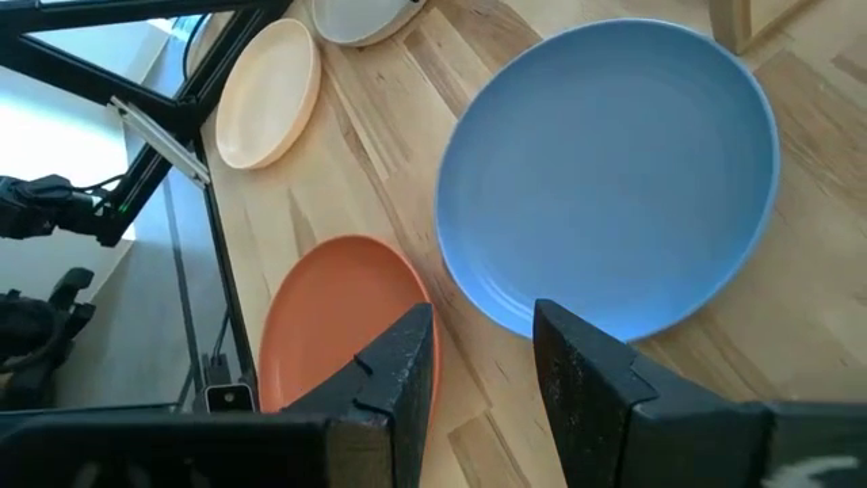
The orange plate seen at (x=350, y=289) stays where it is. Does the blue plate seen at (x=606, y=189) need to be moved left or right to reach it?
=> left
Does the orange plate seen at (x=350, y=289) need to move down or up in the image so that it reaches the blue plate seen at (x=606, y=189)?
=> up
